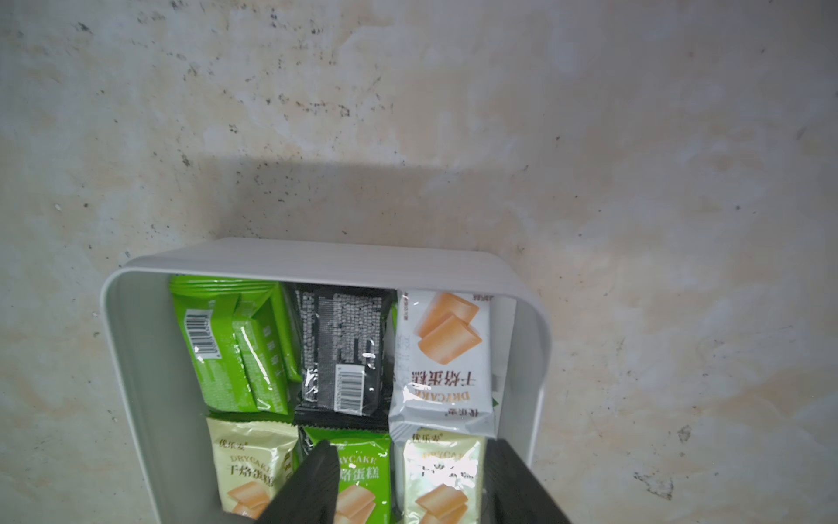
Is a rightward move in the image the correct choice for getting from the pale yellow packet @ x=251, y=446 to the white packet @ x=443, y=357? Yes.
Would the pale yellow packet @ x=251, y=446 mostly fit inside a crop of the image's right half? No.
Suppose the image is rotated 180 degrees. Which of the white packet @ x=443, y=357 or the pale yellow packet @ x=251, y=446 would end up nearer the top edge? The pale yellow packet.
